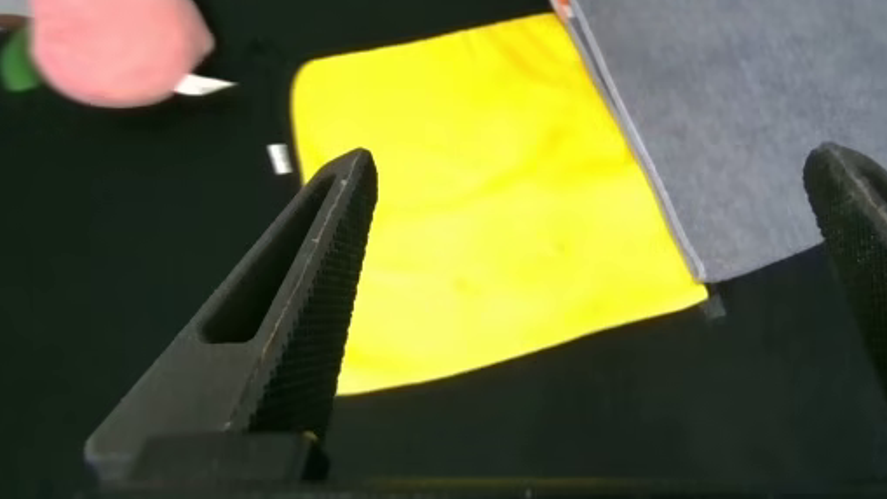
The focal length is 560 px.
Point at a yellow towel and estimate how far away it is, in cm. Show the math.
Pixel: (523, 255)
Edges: (459, 31), (524, 353)
Apparent size = √((524 − 459)² + (353 − 31)²) = 328 px
Real size ≈ 27.2 cm
Depth = focal length × real size ÷ apparent size = 560 × 27.2 ÷ 328 = 46.4 cm
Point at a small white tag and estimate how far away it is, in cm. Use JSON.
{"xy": [194, 86], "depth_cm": 42.3}
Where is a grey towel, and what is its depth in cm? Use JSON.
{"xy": [764, 49], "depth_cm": 50.9}
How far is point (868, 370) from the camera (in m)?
0.434
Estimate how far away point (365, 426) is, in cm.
39.4
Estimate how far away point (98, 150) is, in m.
0.423
